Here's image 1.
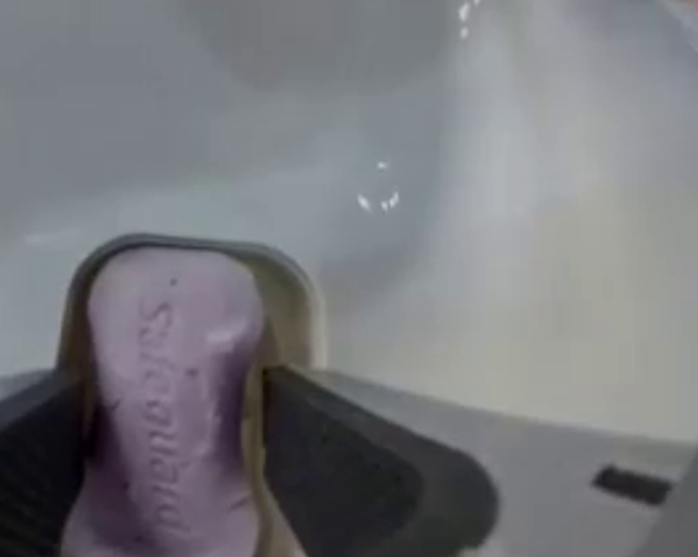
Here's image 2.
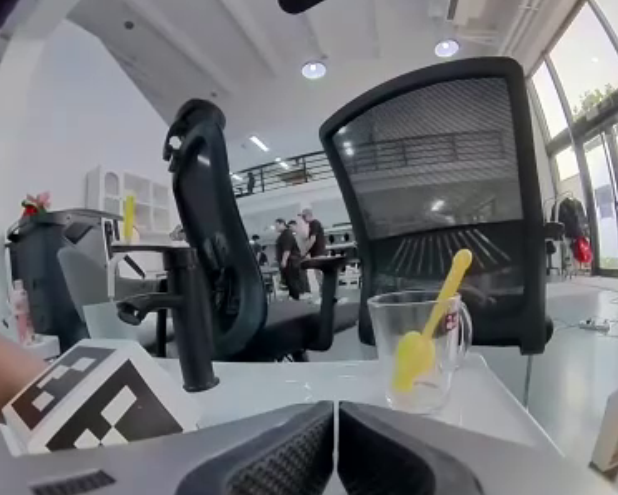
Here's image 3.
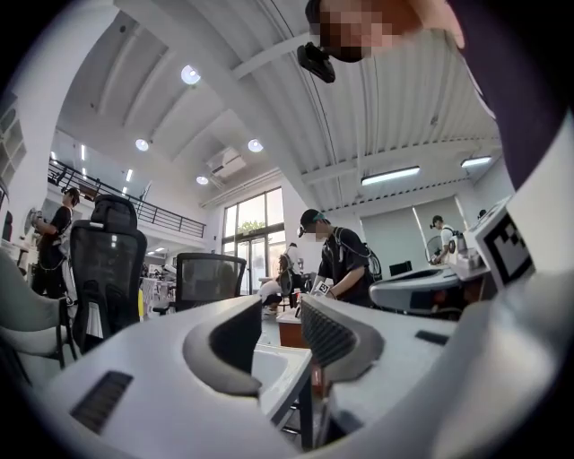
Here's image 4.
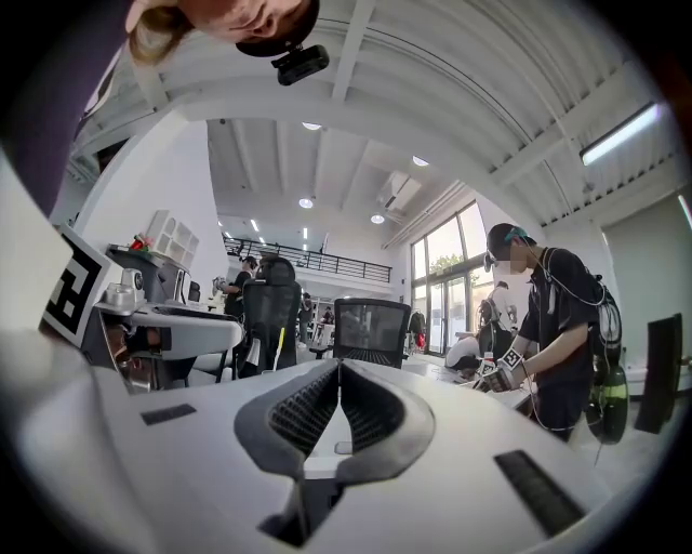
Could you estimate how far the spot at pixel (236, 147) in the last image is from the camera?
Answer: ~363.9 centimeters
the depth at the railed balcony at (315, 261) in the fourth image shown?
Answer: ~618.8 centimeters
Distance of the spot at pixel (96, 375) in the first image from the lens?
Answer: ~8.3 centimeters
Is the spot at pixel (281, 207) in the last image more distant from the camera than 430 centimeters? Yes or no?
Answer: Yes
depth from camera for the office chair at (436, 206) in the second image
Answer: ~51.5 centimeters
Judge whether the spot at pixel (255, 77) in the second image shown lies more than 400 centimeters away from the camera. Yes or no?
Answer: Yes
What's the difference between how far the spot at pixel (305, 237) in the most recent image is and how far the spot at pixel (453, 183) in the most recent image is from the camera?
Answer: ~282.6 centimeters
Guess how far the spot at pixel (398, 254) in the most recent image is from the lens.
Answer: ~643.1 centimeters
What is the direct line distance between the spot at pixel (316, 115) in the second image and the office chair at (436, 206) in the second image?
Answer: ~606.2 centimeters
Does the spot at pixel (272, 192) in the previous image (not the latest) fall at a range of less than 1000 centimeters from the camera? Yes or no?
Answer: Yes
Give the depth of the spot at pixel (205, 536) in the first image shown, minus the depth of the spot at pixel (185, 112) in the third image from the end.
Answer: -64.0 centimeters
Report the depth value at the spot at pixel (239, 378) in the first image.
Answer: ~9.5 centimeters
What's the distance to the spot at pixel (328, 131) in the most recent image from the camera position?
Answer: ~344.9 centimeters
